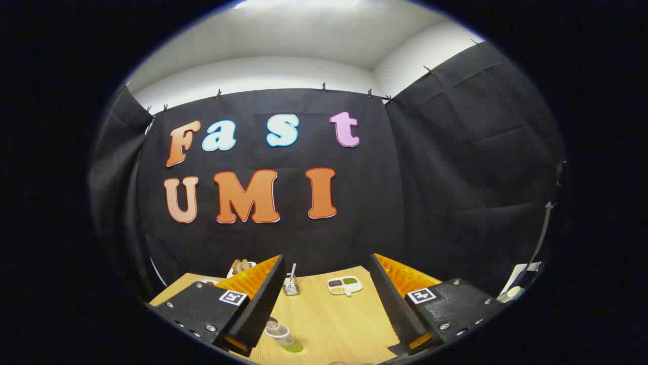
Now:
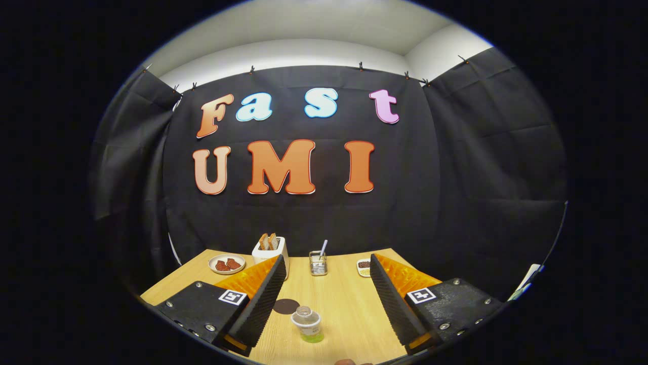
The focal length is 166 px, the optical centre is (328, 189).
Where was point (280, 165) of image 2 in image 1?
[245, 195]
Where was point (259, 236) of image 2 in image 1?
[231, 262]
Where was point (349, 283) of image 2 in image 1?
[321, 301]
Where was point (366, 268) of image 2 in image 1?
[337, 286]
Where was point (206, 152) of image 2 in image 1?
[176, 181]
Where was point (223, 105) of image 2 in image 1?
[190, 133]
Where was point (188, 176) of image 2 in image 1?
[161, 204]
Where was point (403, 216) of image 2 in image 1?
[368, 236]
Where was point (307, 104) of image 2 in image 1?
[268, 133]
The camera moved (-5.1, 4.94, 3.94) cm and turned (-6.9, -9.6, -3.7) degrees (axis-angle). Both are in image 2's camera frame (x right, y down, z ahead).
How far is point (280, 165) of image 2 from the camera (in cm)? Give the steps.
In image 1: (245, 195)
Lens distortion: too large to triangulate
Depth by eye ≈ 78.1 cm
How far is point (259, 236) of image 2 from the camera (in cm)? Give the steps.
In image 1: (231, 262)
Lens distortion: too large to triangulate
Depth by eye ≈ 80.1 cm
